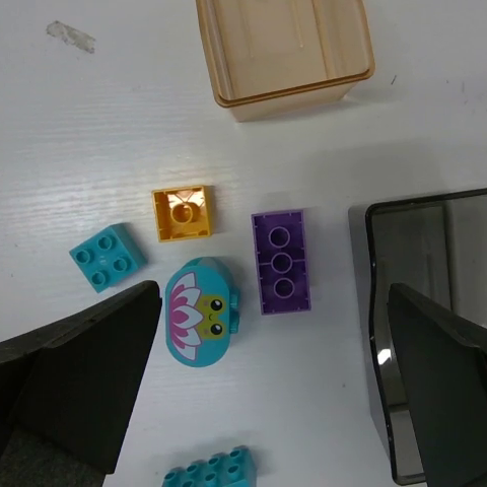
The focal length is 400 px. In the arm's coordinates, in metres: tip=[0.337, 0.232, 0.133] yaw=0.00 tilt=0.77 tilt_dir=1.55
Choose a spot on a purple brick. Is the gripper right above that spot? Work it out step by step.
Purple brick: at (280, 242)
Where the gripper would land: (277, 255)
Error right in the picture ≈ 0.002 m
Error up in the picture ≈ 0.008 m
Picture right, in the arm's axes = (cos(yaw), sin(yaw)) = (cos(0.00), sin(0.00)) = (1.000, 0.000)
Picture up, in the arm's axes = (-sin(yaw), cos(yaw)) = (0.000, 1.000)
Move = error right × picture right + error up × picture up = 0.002 × (1.000, 0.000) + 0.008 × (0.000, 1.000) = (0.002, 0.008) m
Goal = tip + move = (0.337, 0.232) + (0.002, 0.008) = (0.339, 0.240) m
Length of the move = √(0.002² + 0.008²) = 0.008 m
Lined up (within 0.02 m)? 0.008 < 0.02, so yes
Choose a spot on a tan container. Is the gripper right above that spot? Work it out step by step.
Tan container: at (280, 56)
Where the gripper would land: (277, 255)
Error right in the picture ≈ 0.002 m
Error up in the picture ≈ 0.126 m
Picture right, in the arm's axes = (cos(yaw), sin(yaw)) = (cos(0.00), sin(0.00)) = (1.000, 0.000)
Picture up, in the arm's axes = (-sin(yaw), cos(yaw)) = (0.000, 1.000)
Move = error right × picture right + error up × picture up = 0.002 × (1.000, 0.000) + 0.126 × (0.000, 1.000) = (0.002, 0.126) m
Goal = tip + move = (0.337, 0.232) + (0.002, 0.126) = (0.339, 0.358) m
Length of the move = √(0.002² + 0.126²) = 0.126 m
Lined up (within 0.02 m)? 0.126 ≥ 0.02, so no
